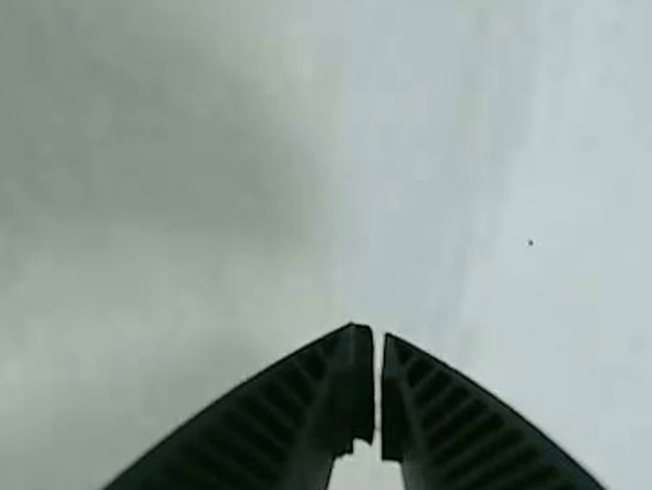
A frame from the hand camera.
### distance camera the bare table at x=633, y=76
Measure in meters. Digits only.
0.144

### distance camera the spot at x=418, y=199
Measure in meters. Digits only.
0.149

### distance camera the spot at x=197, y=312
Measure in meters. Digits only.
0.155

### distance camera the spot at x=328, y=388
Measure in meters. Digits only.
0.115

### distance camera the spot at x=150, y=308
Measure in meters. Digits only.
0.154

